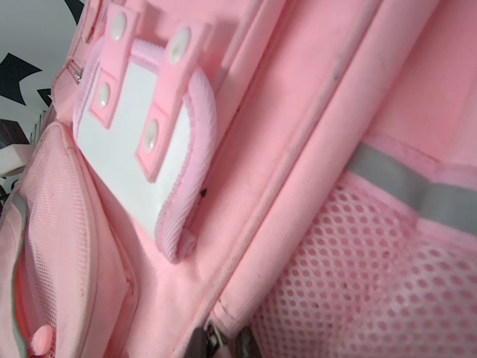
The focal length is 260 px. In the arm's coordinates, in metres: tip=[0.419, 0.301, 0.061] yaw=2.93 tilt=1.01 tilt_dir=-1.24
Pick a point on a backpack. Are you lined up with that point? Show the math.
Backpack: at (318, 163)
Spot straight below the gripper: (242, 340)
Error right in the picture ≈ 0.041 m
Error up in the picture ≈ 0.047 m
Picture right, in the arm's axes = (cos(yaw), sin(yaw)) = (cos(2.93), sin(2.93)) = (-0.978, 0.210)
Picture up, in the arm's axes = (-sin(yaw), cos(yaw)) = (-0.210, -0.978)
Move = error right · picture right + error up · picture up = 0.041 · (-0.978, 0.210) + 0.047 · (-0.210, -0.978) = (-0.050, -0.037) m
Target = tip + move = (0.419, 0.301) + (-0.050, -0.037) = (0.369, 0.264) m
Length of the move = √((-0.050)² + (-0.037)²) = 0.062 m
Lined up (within 0.02 m)? 0.062 ≥ 0.02, so no
